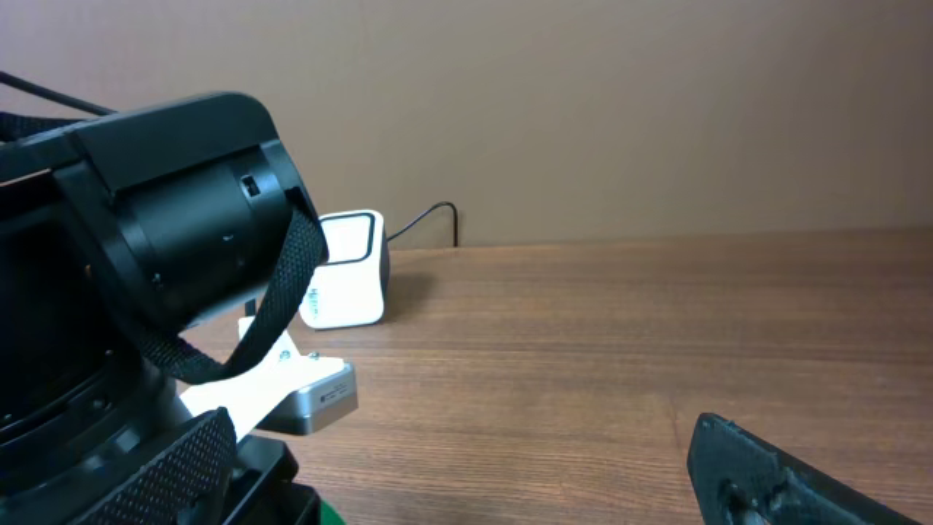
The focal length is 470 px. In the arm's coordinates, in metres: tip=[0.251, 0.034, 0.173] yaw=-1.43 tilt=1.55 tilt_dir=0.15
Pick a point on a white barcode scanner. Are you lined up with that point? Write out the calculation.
White barcode scanner: pixel (344, 298)
Where the gripper would land if lowered straight down: below the image
Offset right in the image ~ -0.143 m
Offset up in the image ~ 0.348 m
Image right, in the arm's axes = (cos(yaw), sin(yaw)) = (cos(-1.43), sin(-1.43)) = (0.140, -0.990)
Image up, in the arm's axes = (-sin(yaw), cos(yaw)) = (0.990, 0.140)
Move = offset right * image right + offset up * image up = -0.143 * (0.140, -0.990) + 0.348 * (0.990, 0.140) = (0.325, 0.190) m
New position = tip + move = (0.251, 0.034) + (0.325, 0.190) = (0.576, 0.224) m
Length of the move = sqrt(0.325**2 + 0.190**2) = 0.376 m
Lined up (within 0.02 m)? 0.376 >= 0.02, so no
